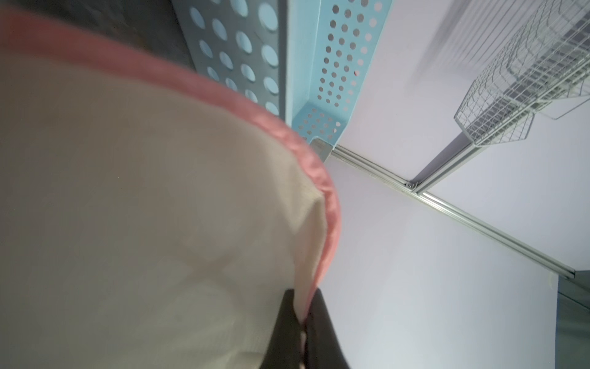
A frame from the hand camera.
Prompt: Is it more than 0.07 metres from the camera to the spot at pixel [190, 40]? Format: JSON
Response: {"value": true}

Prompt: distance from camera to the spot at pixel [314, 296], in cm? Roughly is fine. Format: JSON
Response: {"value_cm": 8}

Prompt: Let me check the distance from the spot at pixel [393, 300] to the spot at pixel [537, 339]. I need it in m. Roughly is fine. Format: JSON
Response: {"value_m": 0.45}

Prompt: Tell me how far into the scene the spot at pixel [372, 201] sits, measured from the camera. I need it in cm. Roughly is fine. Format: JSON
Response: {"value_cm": 81}

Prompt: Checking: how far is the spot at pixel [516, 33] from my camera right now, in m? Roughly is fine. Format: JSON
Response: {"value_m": 0.36}

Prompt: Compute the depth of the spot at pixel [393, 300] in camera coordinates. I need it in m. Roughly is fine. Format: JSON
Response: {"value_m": 0.68}

